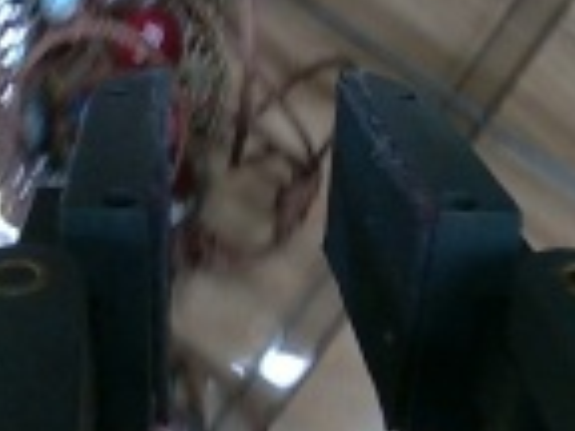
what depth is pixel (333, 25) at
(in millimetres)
130
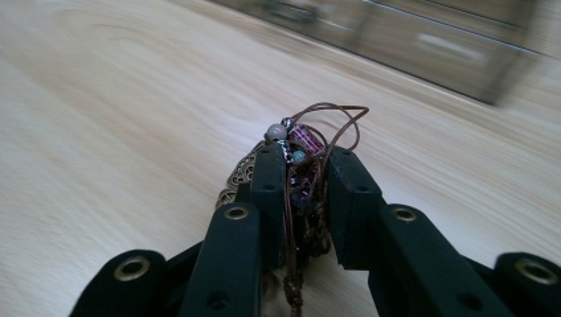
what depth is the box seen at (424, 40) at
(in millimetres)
163
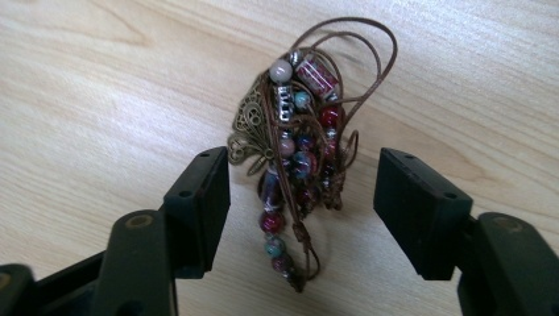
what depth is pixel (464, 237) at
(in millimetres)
66
